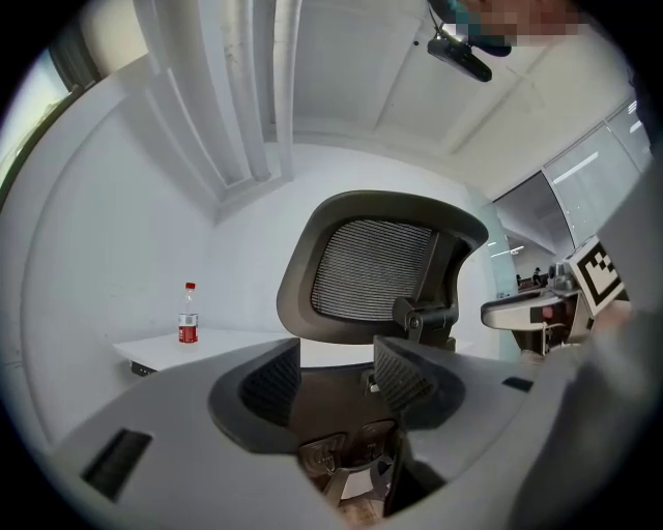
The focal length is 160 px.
What depth does the camera see pixel column 218, row 325 at, in mm? Roughly is fine. Number only. -> 756
Would you say pixel column 355, row 187 lies more than 800 mm from where the camera is? Reply YES or NO. -> YES
depth from camera for pixel column 435, row 180
In mm, please. Roughly is fine. Number only. -> 1471
